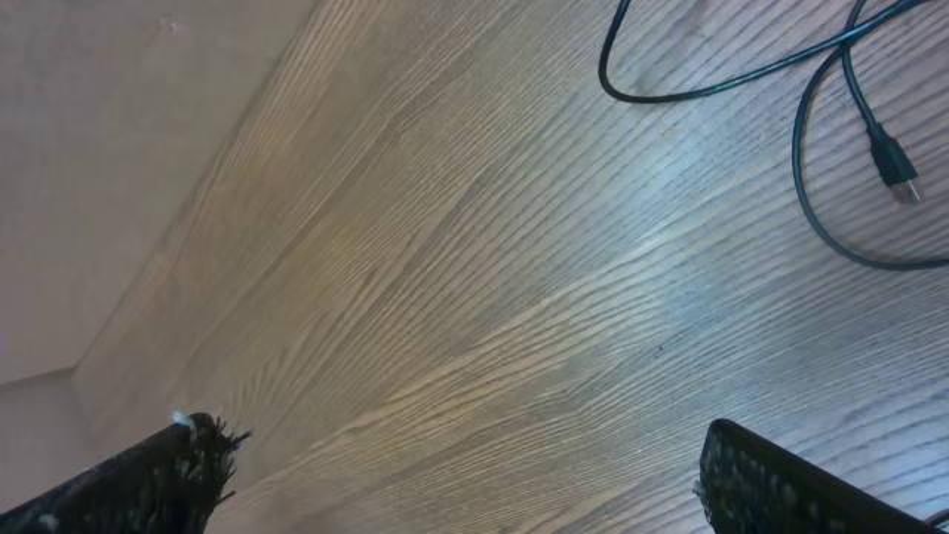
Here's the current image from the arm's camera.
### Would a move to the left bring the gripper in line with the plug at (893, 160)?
No.

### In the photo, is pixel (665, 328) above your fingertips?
Yes.

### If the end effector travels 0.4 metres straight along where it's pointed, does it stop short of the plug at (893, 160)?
No.

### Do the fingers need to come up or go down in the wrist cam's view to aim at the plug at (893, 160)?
up

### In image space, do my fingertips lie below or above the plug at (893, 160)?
Below.

